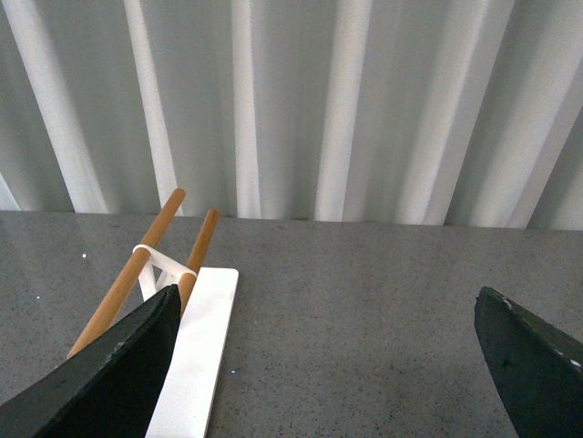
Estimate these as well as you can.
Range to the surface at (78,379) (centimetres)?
approximately 6.4 centimetres

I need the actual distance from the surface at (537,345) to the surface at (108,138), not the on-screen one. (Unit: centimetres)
approximately 66.7 centimetres

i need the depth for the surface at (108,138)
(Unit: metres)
approximately 0.611 metres

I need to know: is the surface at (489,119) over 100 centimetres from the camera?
no

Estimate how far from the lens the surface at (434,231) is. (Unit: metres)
approximately 0.673 metres

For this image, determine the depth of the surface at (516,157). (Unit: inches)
approximately 23.7 inches

